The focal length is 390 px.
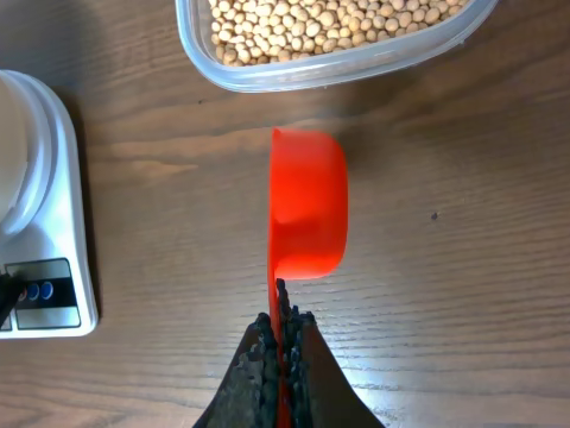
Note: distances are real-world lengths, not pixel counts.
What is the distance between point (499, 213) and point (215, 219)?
0.182 m

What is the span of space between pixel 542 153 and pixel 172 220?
0.242 metres

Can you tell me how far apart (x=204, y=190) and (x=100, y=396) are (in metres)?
0.187

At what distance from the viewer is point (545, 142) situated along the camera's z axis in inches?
8.79

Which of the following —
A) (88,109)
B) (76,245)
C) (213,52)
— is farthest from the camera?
(88,109)

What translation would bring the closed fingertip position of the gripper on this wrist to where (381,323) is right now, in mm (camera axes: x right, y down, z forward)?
(65, 35, 151)

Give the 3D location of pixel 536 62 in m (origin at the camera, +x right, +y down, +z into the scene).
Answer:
(0.145, -0.087, 0.225)

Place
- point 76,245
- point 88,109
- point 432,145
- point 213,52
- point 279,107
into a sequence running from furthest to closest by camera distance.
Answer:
point 88,109
point 76,245
point 279,107
point 432,145
point 213,52

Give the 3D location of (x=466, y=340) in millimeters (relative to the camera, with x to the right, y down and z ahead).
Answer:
(108, 75, 233)

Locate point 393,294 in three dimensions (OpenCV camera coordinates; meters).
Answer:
(0.068, 0.050, 0.244)

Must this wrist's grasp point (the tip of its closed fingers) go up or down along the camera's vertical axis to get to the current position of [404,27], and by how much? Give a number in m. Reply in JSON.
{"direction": "up", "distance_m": 0.127}

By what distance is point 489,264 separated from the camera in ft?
0.755

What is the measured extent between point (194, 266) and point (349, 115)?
0.499 feet

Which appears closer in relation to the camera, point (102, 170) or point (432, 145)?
point (432, 145)

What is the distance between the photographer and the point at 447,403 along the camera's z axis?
0.771ft

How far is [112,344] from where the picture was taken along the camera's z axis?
0.299 m

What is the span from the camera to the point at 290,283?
0.262 m

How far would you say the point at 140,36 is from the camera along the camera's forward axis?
0.296 metres

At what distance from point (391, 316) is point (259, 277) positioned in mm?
90

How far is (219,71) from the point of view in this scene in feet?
0.656

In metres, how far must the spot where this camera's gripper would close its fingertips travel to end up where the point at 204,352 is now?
0.202

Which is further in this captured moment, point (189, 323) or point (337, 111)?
point (189, 323)

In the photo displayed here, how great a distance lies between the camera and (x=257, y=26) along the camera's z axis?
0.706 ft

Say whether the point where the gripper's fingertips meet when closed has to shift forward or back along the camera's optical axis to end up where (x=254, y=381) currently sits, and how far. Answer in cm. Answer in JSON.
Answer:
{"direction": "back", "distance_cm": 2.4}

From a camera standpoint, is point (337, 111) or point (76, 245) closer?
point (337, 111)

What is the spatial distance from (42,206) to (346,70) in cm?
24.9

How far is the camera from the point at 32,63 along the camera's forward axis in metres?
0.326
